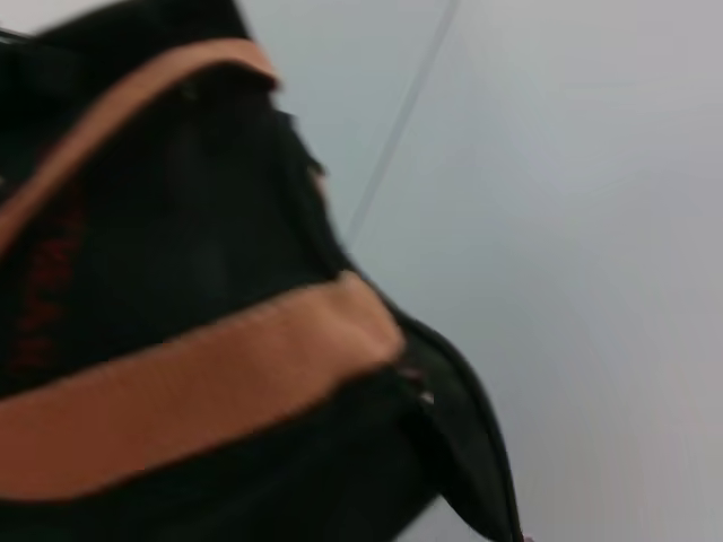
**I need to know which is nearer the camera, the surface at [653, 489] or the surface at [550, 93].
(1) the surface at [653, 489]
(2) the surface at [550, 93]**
1

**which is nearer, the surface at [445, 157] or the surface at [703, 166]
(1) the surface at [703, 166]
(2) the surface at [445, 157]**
1

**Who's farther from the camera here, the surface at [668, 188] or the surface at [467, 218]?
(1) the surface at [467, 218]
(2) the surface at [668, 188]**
1

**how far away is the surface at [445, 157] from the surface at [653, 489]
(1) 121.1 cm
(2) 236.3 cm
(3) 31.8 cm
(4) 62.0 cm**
3

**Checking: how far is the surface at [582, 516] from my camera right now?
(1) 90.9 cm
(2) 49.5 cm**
2

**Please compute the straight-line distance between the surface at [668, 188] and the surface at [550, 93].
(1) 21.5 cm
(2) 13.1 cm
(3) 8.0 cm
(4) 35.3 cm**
2

